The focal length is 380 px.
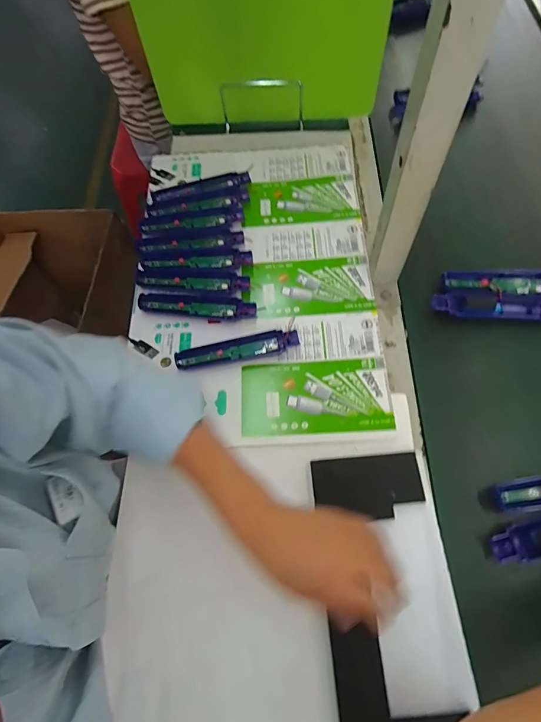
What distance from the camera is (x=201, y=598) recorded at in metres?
0.464

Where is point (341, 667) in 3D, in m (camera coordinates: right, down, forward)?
(0.077, 0.333, 0.409)

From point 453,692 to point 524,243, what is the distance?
0.793 m

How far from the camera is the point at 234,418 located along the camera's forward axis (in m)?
0.505

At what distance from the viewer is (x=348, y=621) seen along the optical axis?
1.117 feet

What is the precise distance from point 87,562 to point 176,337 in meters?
0.310

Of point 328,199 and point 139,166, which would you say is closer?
point 328,199

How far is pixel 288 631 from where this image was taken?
440mm

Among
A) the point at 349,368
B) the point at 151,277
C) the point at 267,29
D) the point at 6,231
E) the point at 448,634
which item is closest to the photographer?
the point at 448,634

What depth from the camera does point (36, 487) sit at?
33.6cm

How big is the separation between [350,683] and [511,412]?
2.053 feet

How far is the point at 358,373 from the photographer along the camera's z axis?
52.0cm

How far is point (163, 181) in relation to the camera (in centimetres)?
68.0

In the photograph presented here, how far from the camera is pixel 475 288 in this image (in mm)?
566

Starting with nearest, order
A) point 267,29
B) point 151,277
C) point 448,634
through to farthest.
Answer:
1. point 448,634
2. point 151,277
3. point 267,29

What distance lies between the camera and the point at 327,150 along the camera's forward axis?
69.7 centimetres

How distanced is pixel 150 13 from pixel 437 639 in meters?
1.102

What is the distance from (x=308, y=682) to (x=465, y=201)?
0.889 metres

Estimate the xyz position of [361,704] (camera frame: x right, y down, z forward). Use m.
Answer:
(0.093, 0.350, 0.383)

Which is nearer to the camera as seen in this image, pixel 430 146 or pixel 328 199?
pixel 430 146

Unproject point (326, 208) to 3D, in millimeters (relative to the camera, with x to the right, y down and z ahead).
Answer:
(95, -259, 640)

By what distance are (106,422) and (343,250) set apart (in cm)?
43.4

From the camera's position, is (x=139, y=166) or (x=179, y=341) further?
(x=139, y=166)
